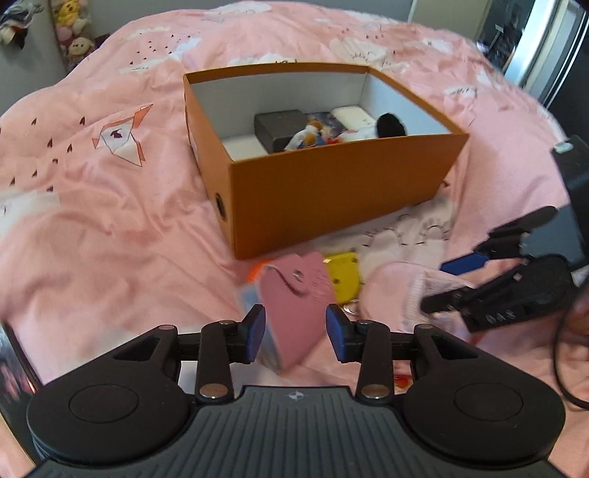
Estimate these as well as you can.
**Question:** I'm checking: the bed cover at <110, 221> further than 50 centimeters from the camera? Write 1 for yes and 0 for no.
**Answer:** 0

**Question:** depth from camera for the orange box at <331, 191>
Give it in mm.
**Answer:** Estimated at 213 millimeters.

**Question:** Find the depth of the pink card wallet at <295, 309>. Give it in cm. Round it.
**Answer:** It's roughly 19 centimeters from the lens.

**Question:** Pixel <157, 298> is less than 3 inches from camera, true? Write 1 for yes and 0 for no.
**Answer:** 0

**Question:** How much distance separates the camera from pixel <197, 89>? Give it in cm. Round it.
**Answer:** About 26 centimeters.

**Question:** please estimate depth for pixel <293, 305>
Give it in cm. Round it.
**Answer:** Estimated at 19 centimeters.

